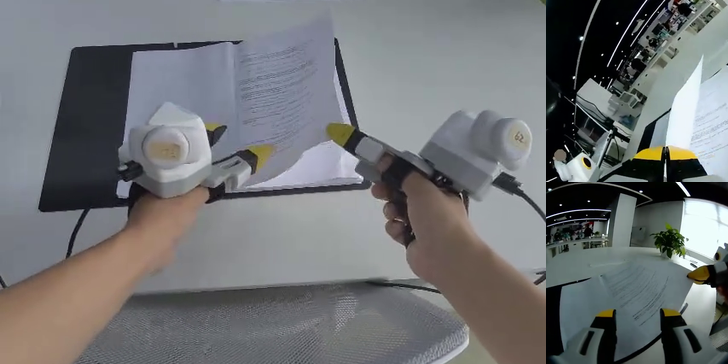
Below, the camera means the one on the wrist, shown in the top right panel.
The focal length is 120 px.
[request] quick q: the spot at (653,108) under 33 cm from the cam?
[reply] no
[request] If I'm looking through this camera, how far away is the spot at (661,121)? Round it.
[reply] 47 cm
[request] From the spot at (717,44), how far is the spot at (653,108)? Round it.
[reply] 47 cm
